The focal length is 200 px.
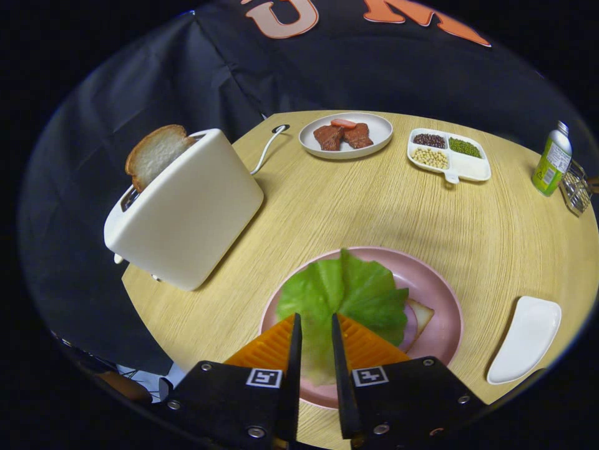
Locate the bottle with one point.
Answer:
(553,159)

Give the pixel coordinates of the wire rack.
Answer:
(576, 188)

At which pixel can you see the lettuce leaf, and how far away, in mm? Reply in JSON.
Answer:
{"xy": [342, 294], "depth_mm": 152}

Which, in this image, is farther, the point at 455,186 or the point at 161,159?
the point at 455,186

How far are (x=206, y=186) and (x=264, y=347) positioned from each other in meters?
0.224

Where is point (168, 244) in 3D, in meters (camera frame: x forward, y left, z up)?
(0.220, 0.167, -0.025)

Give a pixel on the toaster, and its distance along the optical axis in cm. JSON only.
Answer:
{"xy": [185, 209], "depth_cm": 22.6}

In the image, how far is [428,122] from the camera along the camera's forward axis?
1.273 feet

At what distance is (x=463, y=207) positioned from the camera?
0.229 m

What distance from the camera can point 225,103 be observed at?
2.501 ft

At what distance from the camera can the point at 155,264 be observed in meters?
0.212

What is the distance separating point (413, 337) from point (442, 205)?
0.212 meters

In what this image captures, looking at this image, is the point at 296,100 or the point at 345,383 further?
the point at 296,100

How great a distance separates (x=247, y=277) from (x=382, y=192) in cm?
24.8

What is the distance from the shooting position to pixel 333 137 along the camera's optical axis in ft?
1.257

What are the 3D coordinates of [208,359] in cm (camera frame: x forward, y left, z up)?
(20.8, 13.5, -21.5)

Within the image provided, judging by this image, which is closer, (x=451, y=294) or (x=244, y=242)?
(x=451, y=294)

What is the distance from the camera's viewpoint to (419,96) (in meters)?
0.424

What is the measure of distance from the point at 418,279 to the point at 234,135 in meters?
1.022

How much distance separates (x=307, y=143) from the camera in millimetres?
427

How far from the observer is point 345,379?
0.061m

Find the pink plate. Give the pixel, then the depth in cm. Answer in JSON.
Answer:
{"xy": [443, 312], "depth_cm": 15.0}
